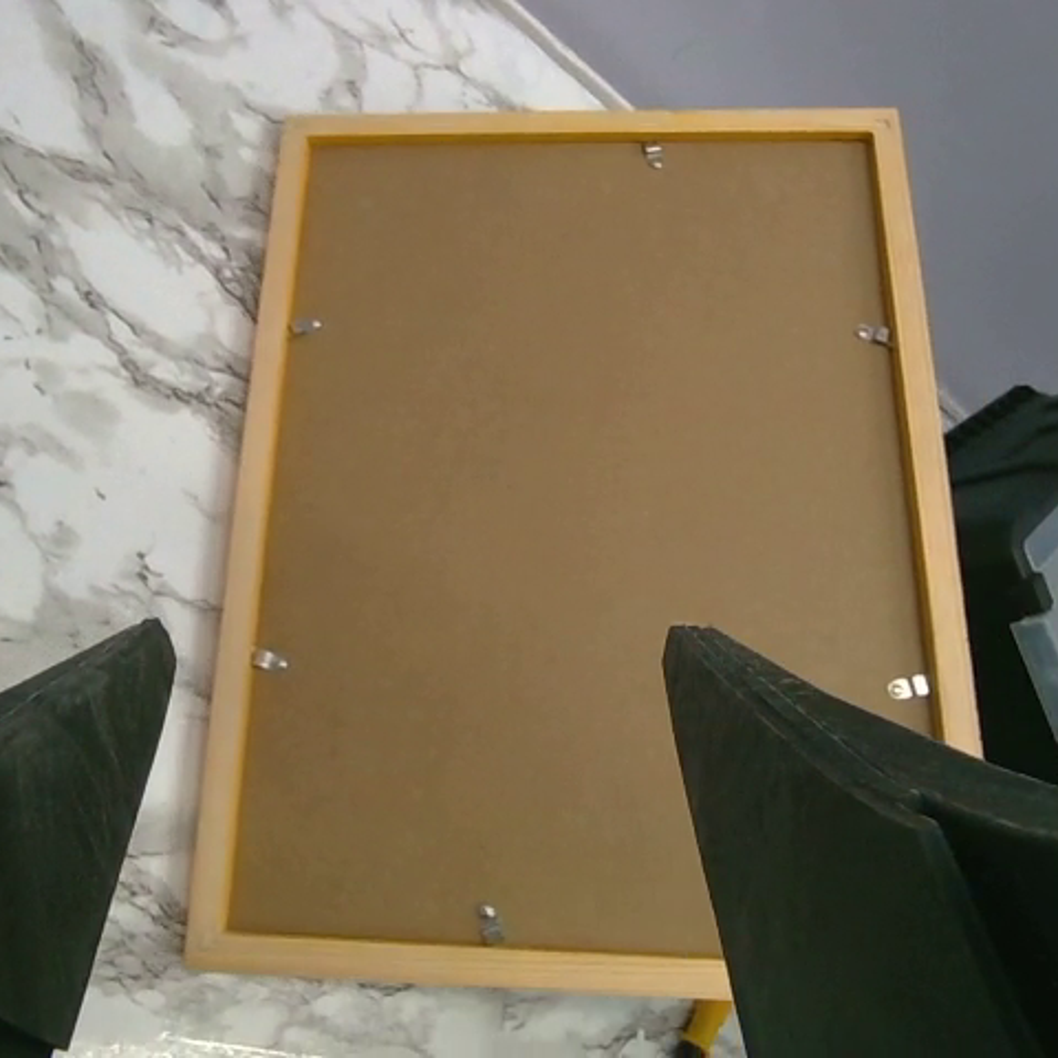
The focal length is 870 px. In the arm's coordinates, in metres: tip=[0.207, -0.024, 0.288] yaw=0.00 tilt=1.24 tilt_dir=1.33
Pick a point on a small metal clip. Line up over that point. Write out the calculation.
Small metal clip: pixel (265, 660)
Going straight down, the gripper lands at: (83, 735)
Error right in the picture ≈ 0.073 m
Error up in the picture ≈ 0.036 m
Picture right, in the arm's axes = (cos(yaw), sin(yaw)) = (cos(0.00), sin(0.00)) = (1.000, 0.000)
Picture up, in the arm's axes = (-sin(yaw), cos(yaw)) = (0.000, 1.000)
Move = error right · picture right + error up · picture up = 0.073 · (1.000, 0.000) + 0.036 · (0.000, 1.000) = (0.073, 0.036) m
New position = tip + move = (0.207, -0.024) + (0.073, 0.036) = (0.280, 0.012) m
Distance to move = √(0.073² + 0.036²) = 0.081 m
Lined up already (within 0.02 m)? 0.081 ≥ 0.02, so no
